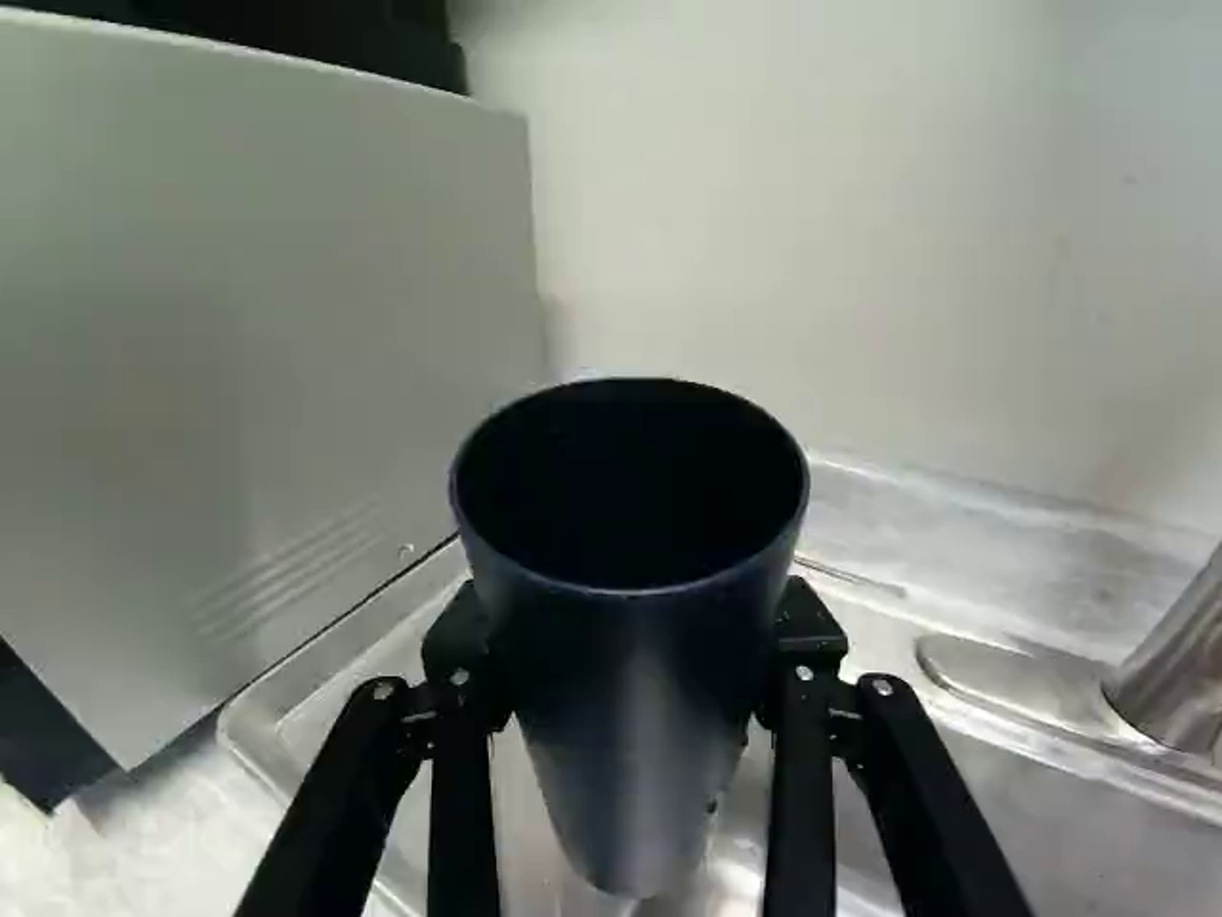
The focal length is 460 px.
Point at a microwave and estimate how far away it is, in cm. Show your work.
Pixel: (247, 383)
Edges: (274, 54), (274, 660)
Span in the image = 660 − 54 = 606 px
True span ≈ 30.1 cm
Distance = focal length × true span / span in the image = 460 × 30.1 / 606 = 22.8 cm
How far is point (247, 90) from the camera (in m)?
0.182
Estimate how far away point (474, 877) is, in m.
0.080
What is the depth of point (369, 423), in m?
0.272
